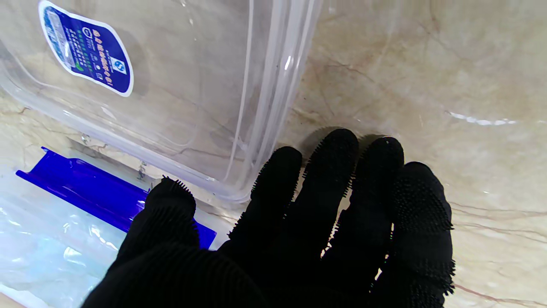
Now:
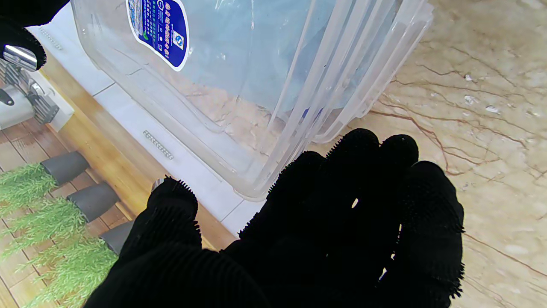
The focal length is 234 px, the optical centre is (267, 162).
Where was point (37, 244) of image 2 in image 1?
out of view
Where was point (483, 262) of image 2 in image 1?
out of view
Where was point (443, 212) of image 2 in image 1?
on the gripper
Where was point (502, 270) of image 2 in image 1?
out of view
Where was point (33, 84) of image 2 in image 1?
out of view
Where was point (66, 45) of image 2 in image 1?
out of view
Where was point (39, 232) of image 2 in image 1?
out of view
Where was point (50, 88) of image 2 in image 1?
out of view
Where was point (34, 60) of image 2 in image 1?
out of view
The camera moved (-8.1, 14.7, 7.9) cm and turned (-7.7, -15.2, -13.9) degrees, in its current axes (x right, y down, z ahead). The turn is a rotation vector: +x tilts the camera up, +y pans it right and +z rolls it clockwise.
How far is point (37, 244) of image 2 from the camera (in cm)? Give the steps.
Match in image 1: out of view, so can't triangulate
Depth ≈ 28.4 cm
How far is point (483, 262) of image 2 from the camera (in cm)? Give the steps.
Match in image 1: out of view, so can't triangulate
Depth ≈ 22.4 cm
